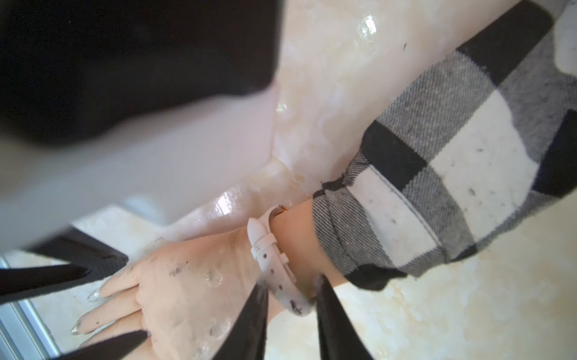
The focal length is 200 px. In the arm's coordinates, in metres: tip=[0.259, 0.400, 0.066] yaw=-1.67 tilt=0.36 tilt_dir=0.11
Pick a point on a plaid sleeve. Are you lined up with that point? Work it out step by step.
Plaid sleeve: at (465, 158)
Going straight down, the gripper lands at: (288, 292)
Error right in the image ≈ 0.072 m
Error up in the image ≈ 0.059 m
Image right, in the arm's axes = (cos(yaw), sin(yaw)) = (cos(-1.67), sin(-1.67)) = (-0.099, -0.995)
Image up, in the arm's axes = (-sin(yaw), cos(yaw)) = (0.995, -0.099)
Move = error right × image right + error up × image up = 0.072 × (-0.099, -0.995) + 0.059 × (0.995, -0.099) = (0.052, -0.077) m
Goal = tip + move = (0.259, 0.400) + (0.052, -0.077) = (0.311, 0.323) m
Length of the move = √(0.052² + (-0.077)²) = 0.093 m
Lined up (within 0.02 m)? 0.093 ≥ 0.02, so no
